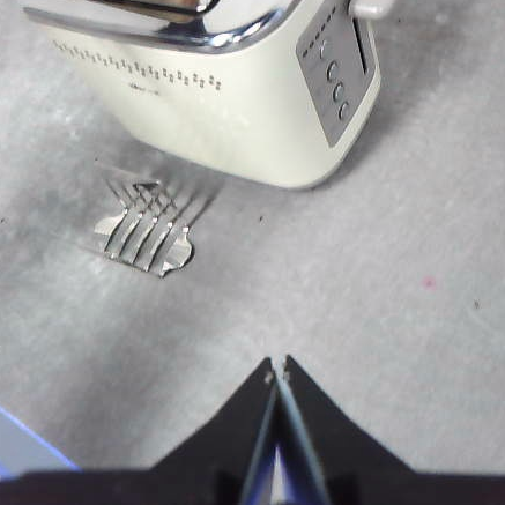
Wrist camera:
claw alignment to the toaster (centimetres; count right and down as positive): -1.6, -6.0
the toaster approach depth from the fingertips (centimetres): 25.1
